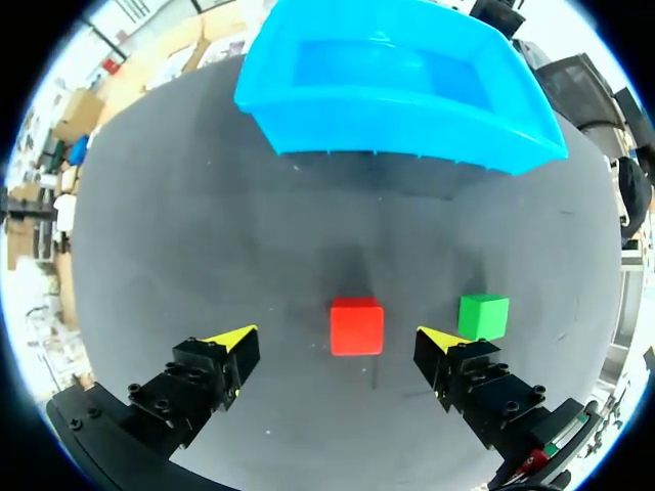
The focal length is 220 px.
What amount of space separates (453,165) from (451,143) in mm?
35

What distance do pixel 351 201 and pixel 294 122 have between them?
66 millimetres

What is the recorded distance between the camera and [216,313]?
0.469 feet

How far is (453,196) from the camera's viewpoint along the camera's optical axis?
148mm

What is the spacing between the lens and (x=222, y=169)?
14.6 centimetres

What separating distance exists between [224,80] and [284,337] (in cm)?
25.3

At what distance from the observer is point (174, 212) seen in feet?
0.474

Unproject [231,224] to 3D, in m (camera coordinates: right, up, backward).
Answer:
(-0.077, 0.019, -0.145)

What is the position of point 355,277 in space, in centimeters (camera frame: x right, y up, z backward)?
(1.3, -1.9, -14.6)

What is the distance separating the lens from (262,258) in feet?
0.476

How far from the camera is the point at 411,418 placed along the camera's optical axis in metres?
0.144

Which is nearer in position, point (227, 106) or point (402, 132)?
point (402, 132)

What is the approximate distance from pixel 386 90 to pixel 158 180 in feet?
0.667

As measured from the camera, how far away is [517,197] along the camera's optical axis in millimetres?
149

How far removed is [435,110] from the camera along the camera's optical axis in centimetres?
8.4

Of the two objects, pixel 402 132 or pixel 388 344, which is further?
pixel 388 344

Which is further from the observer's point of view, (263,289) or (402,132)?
(263,289)

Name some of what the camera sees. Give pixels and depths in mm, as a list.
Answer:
- red cube [356,324]: 117 mm
- green cube [482,315]: 118 mm
- blue plastic box [399,128]: 111 mm
